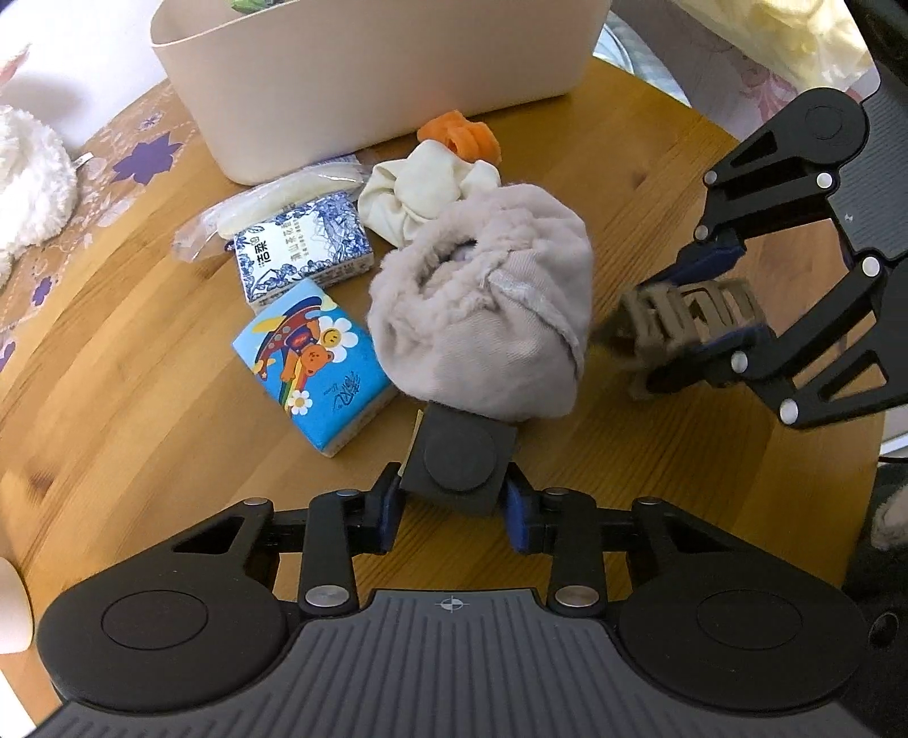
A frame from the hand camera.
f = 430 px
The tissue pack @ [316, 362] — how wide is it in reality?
About 4.5 cm.
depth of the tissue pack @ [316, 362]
About 16.5 cm.
